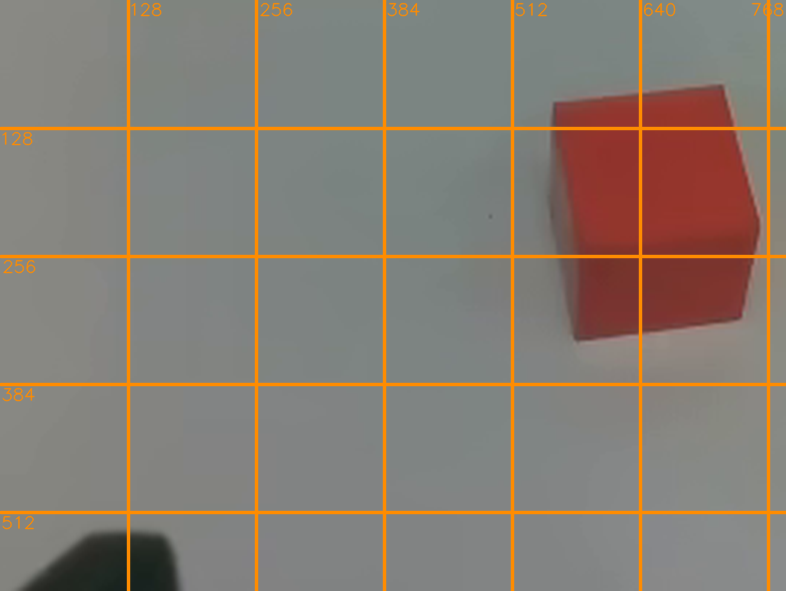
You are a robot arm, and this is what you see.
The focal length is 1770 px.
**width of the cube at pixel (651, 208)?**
About 4.2 cm.

